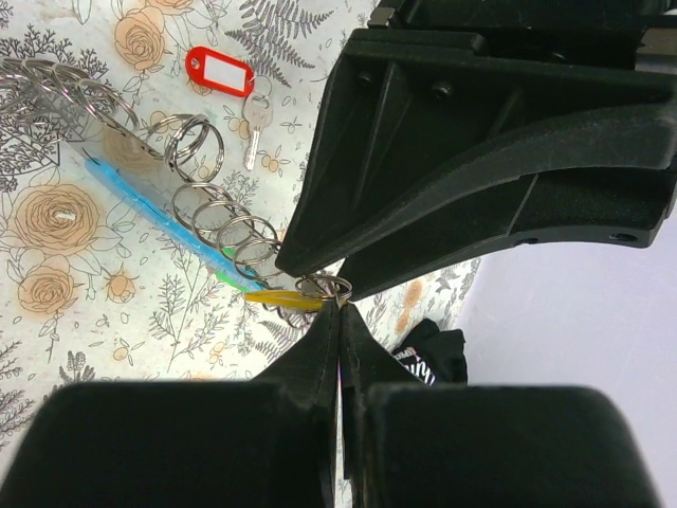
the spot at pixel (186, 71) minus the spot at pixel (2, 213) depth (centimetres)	4.3
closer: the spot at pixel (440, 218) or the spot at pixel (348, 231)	spot at pixel (348, 231)
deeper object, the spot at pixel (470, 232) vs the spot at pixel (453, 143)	spot at pixel (470, 232)
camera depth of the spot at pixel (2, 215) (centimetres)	20.2
